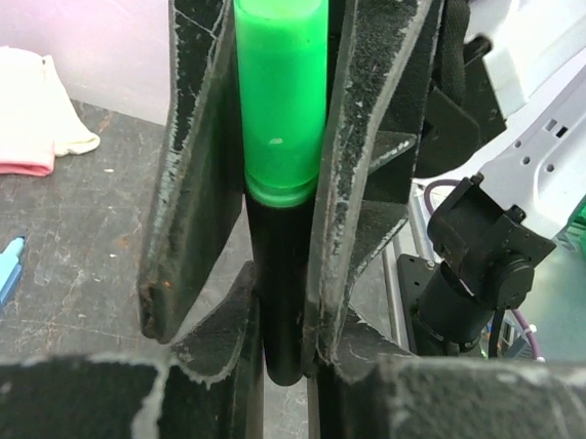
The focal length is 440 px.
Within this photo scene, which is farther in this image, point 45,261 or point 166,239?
point 45,261

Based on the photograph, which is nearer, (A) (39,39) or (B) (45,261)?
(B) (45,261)

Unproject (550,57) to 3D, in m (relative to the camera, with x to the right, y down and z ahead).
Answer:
(0.139, -0.087, 0.236)

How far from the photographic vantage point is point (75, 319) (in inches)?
13.19

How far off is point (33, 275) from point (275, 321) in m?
0.34

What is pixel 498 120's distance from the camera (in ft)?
0.79

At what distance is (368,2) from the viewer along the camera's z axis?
0.302 ft

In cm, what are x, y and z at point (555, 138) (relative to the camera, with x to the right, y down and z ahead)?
(19.0, -5.8, 31.8)

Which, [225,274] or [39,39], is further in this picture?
[39,39]

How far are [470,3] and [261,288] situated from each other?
21.3cm

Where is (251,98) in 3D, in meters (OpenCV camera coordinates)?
(-0.007, -0.020, 0.072)

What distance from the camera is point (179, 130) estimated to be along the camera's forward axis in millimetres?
83

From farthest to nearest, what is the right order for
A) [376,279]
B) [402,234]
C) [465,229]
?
[402,234], [376,279], [465,229]

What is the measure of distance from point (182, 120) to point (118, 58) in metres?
0.61

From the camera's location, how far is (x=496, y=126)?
0.24 m

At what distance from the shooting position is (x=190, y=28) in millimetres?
93

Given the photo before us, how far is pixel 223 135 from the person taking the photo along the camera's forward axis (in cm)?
9.5

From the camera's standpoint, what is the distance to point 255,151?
3.09 inches

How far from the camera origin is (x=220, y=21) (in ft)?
0.31

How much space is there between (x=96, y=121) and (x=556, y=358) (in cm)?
60.9

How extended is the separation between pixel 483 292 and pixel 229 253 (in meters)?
0.24

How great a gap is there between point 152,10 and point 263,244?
594 millimetres

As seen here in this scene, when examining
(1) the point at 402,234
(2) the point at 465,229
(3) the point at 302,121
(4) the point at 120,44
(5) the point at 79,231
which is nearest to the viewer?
(3) the point at 302,121
